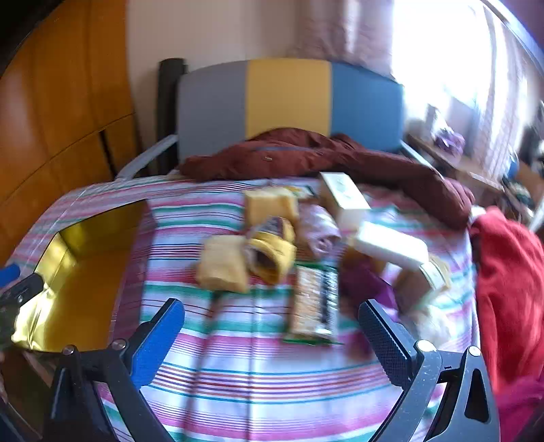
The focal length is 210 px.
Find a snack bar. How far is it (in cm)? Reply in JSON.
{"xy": [315, 306], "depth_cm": 21.2}
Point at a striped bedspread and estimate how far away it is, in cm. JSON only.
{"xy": [258, 374], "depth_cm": 17.2}
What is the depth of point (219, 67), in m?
0.743
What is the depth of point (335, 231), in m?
0.281
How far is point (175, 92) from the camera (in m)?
0.854
